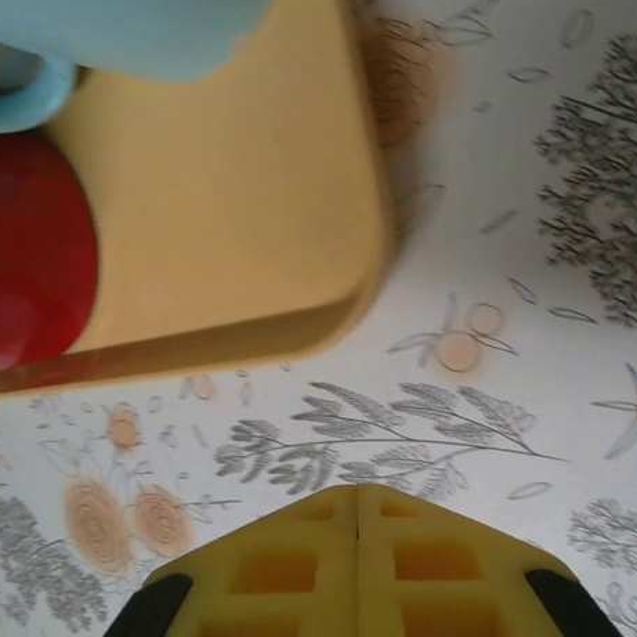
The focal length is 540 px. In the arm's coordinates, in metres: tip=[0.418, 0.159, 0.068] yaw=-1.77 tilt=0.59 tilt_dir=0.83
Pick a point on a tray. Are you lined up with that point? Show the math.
Tray: pixel (236, 187)
Spot straight below the gripper: (452, 418)
Error right in the image ≈ -0.063 m
Error up in the image ≈ 0.061 m
Image right, in the arm's axes = (cos(yaw), sin(yaw)) = (cos(-1.77), sin(-1.77)) = (-0.198, -0.980)
Image up, in the arm's axes = (-sin(yaw), cos(yaw)) = (0.980, -0.198)
Move = error right × image right + error up × image up = -0.063 × (-0.198, -0.980) + 0.061 × (0.980, -0.198) = (0.072, 0.050) m
Goal = tip + move = (0.418, 0.159) + (0.072, 0.050) = (0.490, 0.209) m
Length of the move = √(0.072² + 0.050²) = 0.088 m
Lined up (within 0.02 m)? 0.088 ≥ 0.02, so no
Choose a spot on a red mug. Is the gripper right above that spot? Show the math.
Red mug: pixel (0, 242)
Spot straight below the gripper: (452, 418)
Error right in the image ≈ -0.130 m
Error up in the image ≈ 0.046 m
Image right, in the arm's axes = (cos(yaw), sin(yaw)) = (cos(-1.77), sin(-1.77)) = (-0.198, -0.980)
Image up, in the arm's axes = (-sin(yaw), cos(yaw)) = (0.980, -0.198)
Move = error right × image right + error up × image up = -0.130 × (-0.198, -0.980) + 0.046 × (0.980, -0.198) = (0.071, 0.118) m
Goal = tip + move = (0.418, 0.159) + (0.071, 0.118) = (0.489, 0.277) m
Length of the move = √(0.071² + 0.118²) = 0.138 m
Lined up (within 0.02 m)? 0.138 ≥ 0.02, so no
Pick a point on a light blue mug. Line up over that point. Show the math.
Light blue mug: pixel (166, 28)
Spot straight below the gripper: (452, 418)
Error right in the image ≈ -0.061 m
Error up in the image ≈ 0.097 m
Image right, in the arm's axes = (cos(yaw), sin(yaw)) = (cos(-1.77), sin(-1.77)) = (-0.198, -0.980)
Image up, in the arm's axes = (-sin(yaw), cos(yaw)) = (0.980, -0.198)
Move = error right × image right + error up × image up = -0.061 × (-0.198, -0.980) + 0.097 × (0.980, -0.198) = (0.107, 0.041) m
Goal = tip + move = (0.418, 0.159) + (0.107, 0.041) = (0.525, 0.200) m
Length of the move = √(0.107² + 0.041²) = 0.115 m
Lined up already (within 0.02 m)? 0.115 ≥ 0.02, so no
